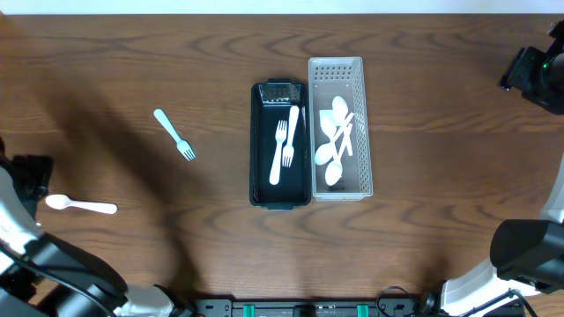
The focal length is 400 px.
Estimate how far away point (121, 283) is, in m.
0.48
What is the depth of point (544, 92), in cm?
59.7
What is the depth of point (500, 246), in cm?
50.1
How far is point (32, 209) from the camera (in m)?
0.67
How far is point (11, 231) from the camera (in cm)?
43.0
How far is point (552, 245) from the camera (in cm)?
41.6
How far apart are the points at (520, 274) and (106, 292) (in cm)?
48.7
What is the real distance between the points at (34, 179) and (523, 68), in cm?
81.6
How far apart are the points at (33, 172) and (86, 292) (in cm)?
35.4
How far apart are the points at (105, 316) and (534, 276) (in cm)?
50.6
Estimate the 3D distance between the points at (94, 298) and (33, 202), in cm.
32.2
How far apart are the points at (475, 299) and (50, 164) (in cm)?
73.6
